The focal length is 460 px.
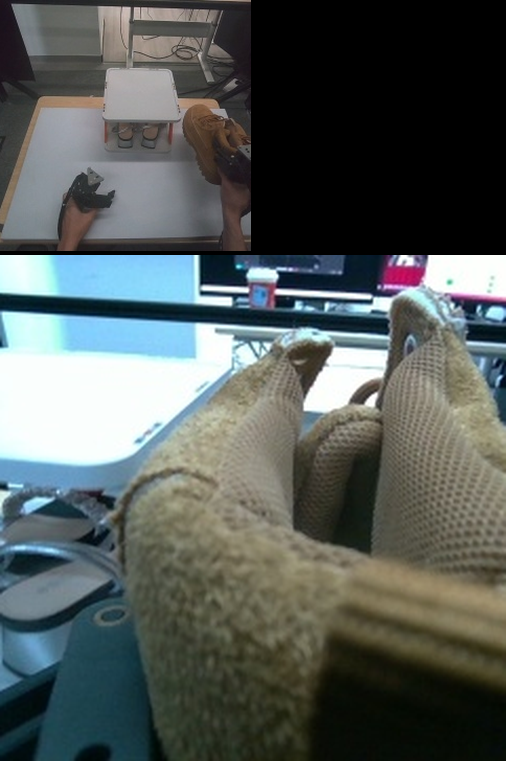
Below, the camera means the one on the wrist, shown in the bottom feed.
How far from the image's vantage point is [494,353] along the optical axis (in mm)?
995

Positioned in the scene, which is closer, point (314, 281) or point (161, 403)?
point (161, 403)

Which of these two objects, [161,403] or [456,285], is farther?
[456,285]

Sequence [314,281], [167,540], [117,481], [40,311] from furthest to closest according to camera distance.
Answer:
[314,281] > [40,311] > [117,481] > [167,540]

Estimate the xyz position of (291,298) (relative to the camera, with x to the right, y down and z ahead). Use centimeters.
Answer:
(13.6, -72.4, 157.1)

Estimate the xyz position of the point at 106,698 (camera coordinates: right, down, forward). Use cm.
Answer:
(-2.2, 2.8, 6.8)

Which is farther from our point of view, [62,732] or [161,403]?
[161,403]

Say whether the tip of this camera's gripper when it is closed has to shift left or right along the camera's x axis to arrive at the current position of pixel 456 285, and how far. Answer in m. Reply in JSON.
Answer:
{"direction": "right", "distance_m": 0.645}

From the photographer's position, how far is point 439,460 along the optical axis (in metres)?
0.071

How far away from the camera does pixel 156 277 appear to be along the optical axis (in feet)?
5.086

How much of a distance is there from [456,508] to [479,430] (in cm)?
2.0

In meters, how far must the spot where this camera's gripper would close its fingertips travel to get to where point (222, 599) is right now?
0.060

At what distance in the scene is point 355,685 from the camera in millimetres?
48

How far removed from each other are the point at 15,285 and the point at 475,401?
1.869m

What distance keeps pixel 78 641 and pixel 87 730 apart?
0.019 meters

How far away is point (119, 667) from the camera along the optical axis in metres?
0.074

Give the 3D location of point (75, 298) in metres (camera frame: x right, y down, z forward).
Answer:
(-0.420, -0.496, 1.095)

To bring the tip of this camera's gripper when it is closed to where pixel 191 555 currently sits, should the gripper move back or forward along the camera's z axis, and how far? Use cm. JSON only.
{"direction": "back", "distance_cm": 5.4}

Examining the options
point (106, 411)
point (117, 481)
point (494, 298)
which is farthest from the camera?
point (494, 298)

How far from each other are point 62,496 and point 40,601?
0.188 m

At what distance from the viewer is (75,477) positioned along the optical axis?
208 millimetres

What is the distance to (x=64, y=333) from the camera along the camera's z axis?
162.3cm

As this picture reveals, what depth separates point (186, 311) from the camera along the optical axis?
1.064 meters

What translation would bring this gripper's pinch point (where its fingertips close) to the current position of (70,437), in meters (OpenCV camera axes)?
(-0.107, -0.045, 0.126)

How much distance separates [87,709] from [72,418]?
232 millimetres

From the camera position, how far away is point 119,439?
9.32 inches

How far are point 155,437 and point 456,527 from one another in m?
0.203
